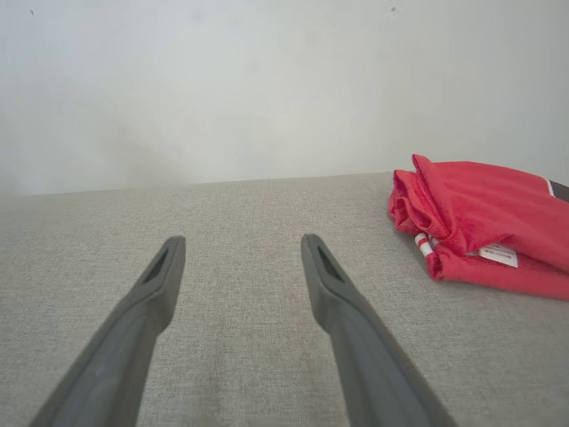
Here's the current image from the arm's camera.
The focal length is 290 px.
How far from the camera would you say the surface at (370,89) is? Measure in cm.
51.1 centimeters.
Quick one: the surface at (464,82) nearer the lens than the surface at (48,388)?
No.
What's the depth to the surface at (414,102)? Measure in cm.
52.9 centimeters.
Range to the surface at (345,191)? Measure in cm.
35.5 centimeters.
Estimate the camera's range to the surface at (105,38). Measure in cm.
42.7 centimeters.
how far is it the surface at (464,82) to the surface at (105,38)
Measure in cm.
59.8 centimeters.
how far away is the surface at (46,25) from the surface at (345,191)
Measure in cm.
52.7 centimeters.
the depth at the surface at (46,25)? Measure in cm.
40.7 centimeters.
